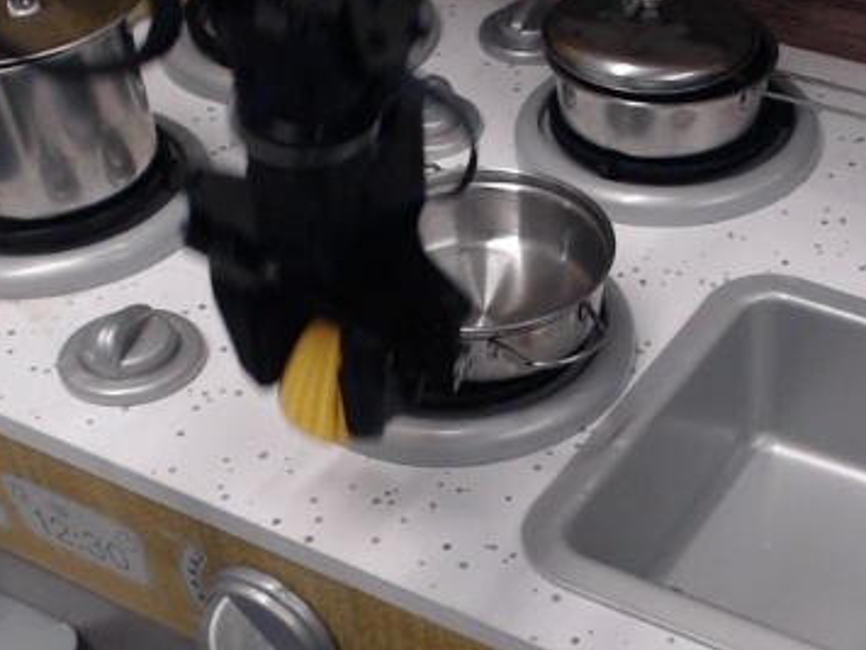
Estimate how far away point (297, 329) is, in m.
0.483
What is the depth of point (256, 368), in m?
0.473
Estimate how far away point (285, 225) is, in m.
0.415
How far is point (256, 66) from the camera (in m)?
0.375
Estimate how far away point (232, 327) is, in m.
0.462
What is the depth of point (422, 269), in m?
0.427
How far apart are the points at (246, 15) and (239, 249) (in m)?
0.095
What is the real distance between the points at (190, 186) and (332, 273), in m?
0.058
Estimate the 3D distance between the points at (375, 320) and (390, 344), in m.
0.010
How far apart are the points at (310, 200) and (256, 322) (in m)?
0.069
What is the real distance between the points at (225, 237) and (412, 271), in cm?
6.4
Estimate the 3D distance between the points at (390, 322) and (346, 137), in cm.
5.9
